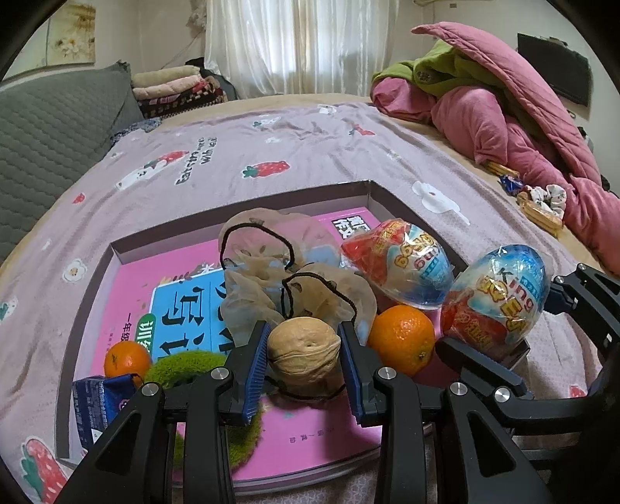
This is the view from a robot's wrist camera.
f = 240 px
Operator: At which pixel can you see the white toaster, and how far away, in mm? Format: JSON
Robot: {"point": null, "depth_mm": null}
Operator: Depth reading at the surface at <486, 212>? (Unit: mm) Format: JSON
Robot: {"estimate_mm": 256}
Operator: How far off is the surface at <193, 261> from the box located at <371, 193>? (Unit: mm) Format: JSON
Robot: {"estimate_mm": 196}
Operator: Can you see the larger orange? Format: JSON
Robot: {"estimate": true}
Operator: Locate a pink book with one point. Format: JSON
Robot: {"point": [162, 287]}
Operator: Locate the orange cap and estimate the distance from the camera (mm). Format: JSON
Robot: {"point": null, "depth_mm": null}
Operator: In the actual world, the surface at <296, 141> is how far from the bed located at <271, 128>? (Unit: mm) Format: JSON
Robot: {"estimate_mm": 127}
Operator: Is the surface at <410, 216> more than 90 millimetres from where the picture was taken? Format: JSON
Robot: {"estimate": true}
